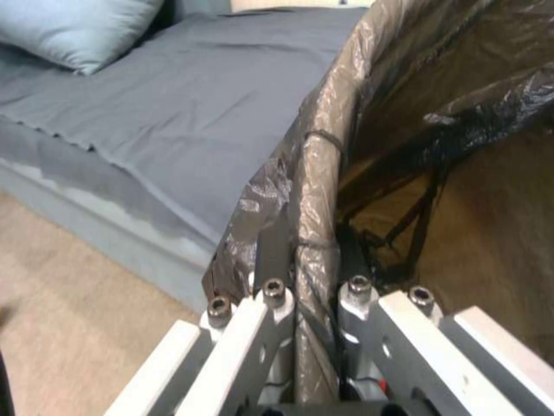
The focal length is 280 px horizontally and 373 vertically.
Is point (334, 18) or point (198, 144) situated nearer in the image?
point (198, 144)

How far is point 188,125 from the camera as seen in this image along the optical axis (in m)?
0.47

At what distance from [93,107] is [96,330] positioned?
14.16 inches

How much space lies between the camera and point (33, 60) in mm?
1008

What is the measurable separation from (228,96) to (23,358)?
1.981 ft

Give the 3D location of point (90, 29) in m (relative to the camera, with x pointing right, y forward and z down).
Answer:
(-0.532, 0.807, -0.394)

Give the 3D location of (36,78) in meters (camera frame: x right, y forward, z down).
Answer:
(-0.705, 0.830, -0.295)

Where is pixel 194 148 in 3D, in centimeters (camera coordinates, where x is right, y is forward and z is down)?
(-11.9, 41.8, -7.0)

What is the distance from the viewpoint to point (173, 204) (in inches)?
14.77

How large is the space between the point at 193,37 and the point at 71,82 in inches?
13.61

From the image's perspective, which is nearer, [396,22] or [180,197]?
[396,22]

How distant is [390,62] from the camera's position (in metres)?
0.14

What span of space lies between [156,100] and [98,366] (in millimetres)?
416

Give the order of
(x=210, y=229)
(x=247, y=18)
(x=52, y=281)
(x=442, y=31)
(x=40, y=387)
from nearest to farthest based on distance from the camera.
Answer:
(x=442, y=31) < (x=210, y=229) < (x=40, y=387) < (x=52, y=281) < (x=247, y=18)

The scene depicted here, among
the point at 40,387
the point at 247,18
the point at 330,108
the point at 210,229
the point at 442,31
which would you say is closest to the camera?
the point at 330,108

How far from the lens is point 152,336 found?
0.59 m

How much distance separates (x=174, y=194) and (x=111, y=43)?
688mm

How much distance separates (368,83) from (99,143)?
1.556 feet

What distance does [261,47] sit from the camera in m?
0.70

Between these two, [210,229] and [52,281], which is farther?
[52,281]

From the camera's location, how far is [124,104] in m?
0.58

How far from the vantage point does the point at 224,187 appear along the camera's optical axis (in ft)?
1.19

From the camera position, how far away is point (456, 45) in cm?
15.9
